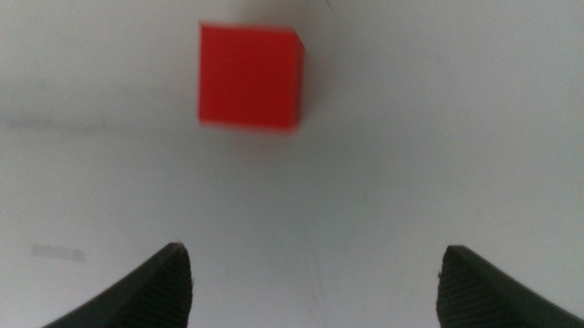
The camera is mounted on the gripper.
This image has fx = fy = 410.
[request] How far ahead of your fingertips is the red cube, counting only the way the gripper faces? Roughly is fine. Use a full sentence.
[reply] Along the gripper's pointing direction, the red cube lies ahead of the fingertips by 0.10m.
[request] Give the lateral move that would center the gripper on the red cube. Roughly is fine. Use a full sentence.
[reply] Measured sideways from the fingers, the position of the red cube is 0.03m left.
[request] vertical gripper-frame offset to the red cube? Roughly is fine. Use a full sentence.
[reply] In the eye-in-hand camera, the up/down gap between the gripper's aim and the red cube is 0.04m up.
